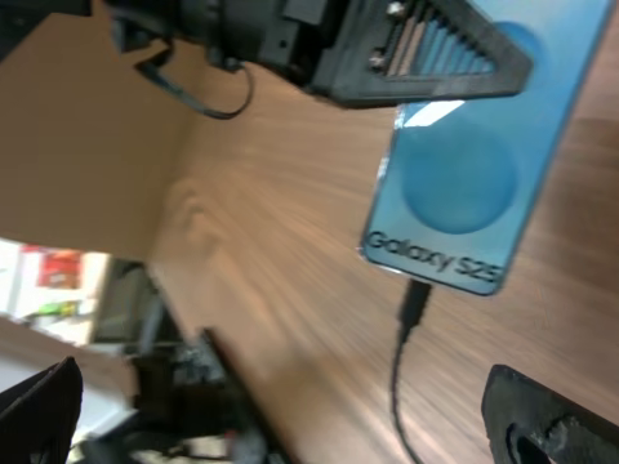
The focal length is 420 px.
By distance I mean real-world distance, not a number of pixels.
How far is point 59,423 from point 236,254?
1.696 ft

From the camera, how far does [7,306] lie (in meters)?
2.336

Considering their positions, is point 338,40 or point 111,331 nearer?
point 338,40

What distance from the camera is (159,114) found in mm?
852

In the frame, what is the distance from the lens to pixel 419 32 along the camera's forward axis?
0.580 ft

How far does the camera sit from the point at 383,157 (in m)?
0.391

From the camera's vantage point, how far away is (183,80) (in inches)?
33.28

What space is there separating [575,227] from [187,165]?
2.378ft

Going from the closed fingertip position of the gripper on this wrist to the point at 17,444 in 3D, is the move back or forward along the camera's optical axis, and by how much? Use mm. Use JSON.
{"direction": "back", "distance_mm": 24}

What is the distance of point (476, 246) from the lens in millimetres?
202

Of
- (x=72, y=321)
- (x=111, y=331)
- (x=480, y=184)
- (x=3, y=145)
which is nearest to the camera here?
(x=480, y=184)

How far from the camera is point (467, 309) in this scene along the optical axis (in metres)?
0.299

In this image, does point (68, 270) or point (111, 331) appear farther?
point (111, 331)

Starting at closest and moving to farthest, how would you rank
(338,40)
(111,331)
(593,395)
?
1. (338,40)
2. (593,395)
3. (111,331)

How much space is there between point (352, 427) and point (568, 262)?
221 millimetres

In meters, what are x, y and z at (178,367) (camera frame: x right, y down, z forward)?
(-0.190, 0.197, 0.594)

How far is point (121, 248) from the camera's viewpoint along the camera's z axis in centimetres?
90.7

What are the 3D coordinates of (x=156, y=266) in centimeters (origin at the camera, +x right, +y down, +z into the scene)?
(-33.4, 7.4, 89.2)

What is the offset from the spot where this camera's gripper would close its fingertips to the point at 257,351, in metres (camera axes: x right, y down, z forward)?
(-0.058, 0.111, 0.415)

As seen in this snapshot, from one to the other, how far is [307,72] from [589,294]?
7.80 inches

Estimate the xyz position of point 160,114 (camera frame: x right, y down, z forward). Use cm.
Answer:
(-31.2, -24.7, 85.4)

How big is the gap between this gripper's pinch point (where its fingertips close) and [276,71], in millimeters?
127

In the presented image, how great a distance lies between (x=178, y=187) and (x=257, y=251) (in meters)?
0.393

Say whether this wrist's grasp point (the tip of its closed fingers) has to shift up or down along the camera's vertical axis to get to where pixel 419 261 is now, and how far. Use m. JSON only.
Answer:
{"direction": "up", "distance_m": 0.020}

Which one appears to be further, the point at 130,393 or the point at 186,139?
the point at 186,139

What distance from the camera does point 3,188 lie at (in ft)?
2.471

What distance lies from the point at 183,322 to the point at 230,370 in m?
0.212
